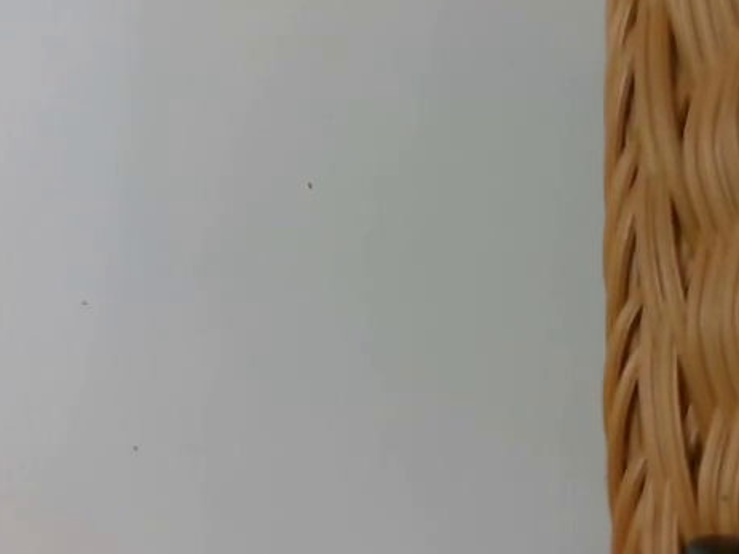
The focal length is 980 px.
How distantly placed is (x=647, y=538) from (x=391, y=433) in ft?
0.30

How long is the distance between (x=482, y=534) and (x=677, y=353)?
0.346ft

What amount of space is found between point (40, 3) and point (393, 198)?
86mm

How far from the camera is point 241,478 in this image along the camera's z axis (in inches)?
8.19

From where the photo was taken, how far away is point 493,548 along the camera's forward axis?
0.717 feet

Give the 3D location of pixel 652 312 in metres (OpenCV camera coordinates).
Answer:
(0.039, 0.005, 0.133)

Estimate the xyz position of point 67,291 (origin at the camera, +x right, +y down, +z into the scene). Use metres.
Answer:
(-0.062, 0.003, 0.207)

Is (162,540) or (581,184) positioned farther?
(581,184)

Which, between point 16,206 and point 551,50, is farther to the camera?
point 551,50

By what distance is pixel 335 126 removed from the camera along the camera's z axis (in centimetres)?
22.9

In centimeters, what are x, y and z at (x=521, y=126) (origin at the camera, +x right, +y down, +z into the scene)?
(3.7, -3.7, 23.9)

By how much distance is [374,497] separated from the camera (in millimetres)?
214

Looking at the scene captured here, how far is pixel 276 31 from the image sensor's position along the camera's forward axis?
0.755 ft

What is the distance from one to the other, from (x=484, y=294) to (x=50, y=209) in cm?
9.7

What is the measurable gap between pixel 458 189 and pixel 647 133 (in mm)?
101

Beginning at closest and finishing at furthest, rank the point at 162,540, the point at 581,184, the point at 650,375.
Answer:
the point at 650,375, the point at 162,540, the point at 581,184

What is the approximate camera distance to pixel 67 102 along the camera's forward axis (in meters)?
0.21

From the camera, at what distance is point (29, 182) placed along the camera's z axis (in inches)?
8.24

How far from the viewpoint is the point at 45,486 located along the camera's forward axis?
19.8 cm

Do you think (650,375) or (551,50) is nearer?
(650,375)

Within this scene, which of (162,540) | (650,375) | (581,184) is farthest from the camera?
(581,184)

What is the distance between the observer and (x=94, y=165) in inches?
8.40

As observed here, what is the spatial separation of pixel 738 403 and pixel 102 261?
140mm
